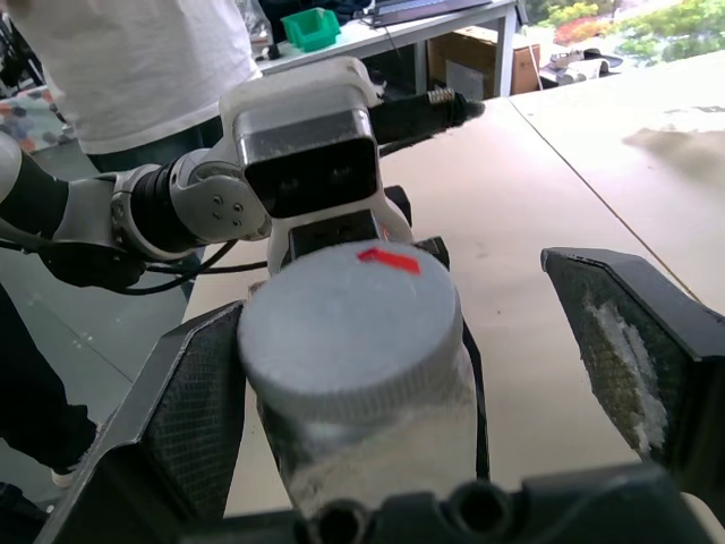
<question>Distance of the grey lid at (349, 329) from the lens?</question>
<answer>I'd estimate 8.9 cm.</answer>
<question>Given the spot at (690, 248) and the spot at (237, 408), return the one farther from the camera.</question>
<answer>The spot at (690, 248), it's more distant.</answer>
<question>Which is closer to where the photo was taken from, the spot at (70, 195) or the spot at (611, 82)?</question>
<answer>The spot at (70, 195) is nearer the lens.</answer>
